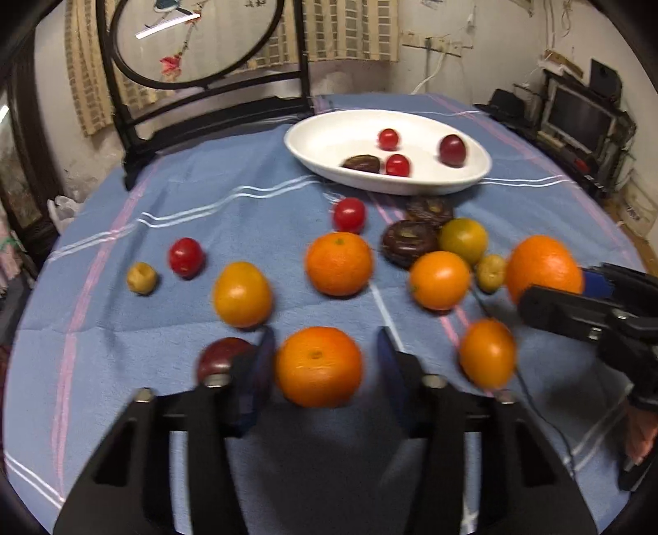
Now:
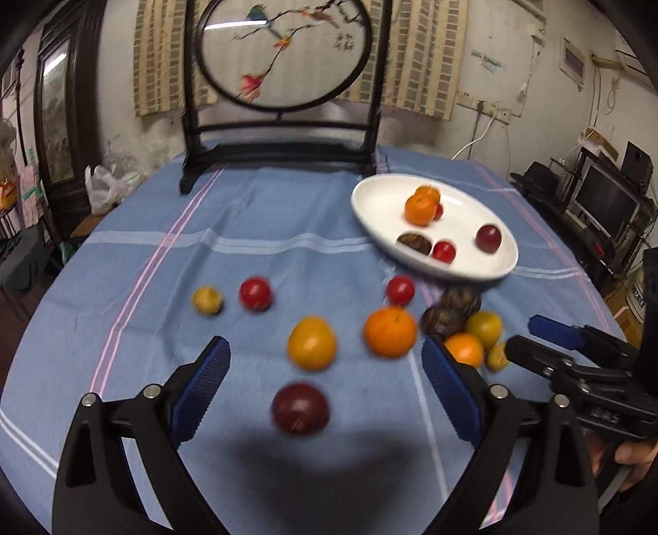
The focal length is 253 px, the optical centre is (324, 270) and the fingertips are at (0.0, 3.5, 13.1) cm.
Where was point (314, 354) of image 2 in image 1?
[241, 304]
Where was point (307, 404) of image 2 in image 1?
[230, 359]
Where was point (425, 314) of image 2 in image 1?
[384, 236]
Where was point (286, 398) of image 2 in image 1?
[206, 359]
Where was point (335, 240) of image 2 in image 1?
[274, 186]
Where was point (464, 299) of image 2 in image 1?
[432, 211]
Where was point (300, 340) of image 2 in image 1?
[224, 291]
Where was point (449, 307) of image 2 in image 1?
[413, 222]
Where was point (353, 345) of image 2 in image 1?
[299, 288]
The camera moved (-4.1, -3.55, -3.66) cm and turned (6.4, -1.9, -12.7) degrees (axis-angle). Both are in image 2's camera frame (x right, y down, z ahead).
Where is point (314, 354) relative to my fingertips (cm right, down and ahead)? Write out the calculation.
In image 1: (241, 304)
Lens distortion: small
With the camera's turn undone = (241, 304) rotated by (-6.4, 1.9, 12.7) degrees = (240, 314)
Parallax in x = 240 − 314 = -74 px
Pixels from centre = 240 − 324 = -84 px
Depth = (focal length × move right − pixels from centre × move ahead) ÷ parallax = (253 × (-4.1) − (-84) × (-3.66)) ÷ (-74) = (-1037.3 − 307.44) ÷ (-74) = -1344.74 ÷ (-74) = 18.2 cm
Right of the camera ≈ -0.8 cm
Down from the camera ≈ 6.2 cm
From the fingertips = (right, down, depth) − fingertips = (-0.8, 6.2, 18.2) − (0.0, 3.5, 13.1) = (-0.8, 2.7, 5.1) cm
Between the fingers? no
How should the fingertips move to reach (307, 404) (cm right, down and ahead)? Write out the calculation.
In image 1: (230, 359)
Lens distortion: too large to triangulate
Depth by eye ≈ 13.6 cm
Right of the camera ≈ -1.0 cm
Down from the camera ≈ 8.0 cm
From the fingertips = (right, down, depth) − fingertips = (-1.0, 8.0, 13.6) − (0.0, 3.5, 13.1) = (-1.0, 4.5, 0.5) cm
Between the fingers? no
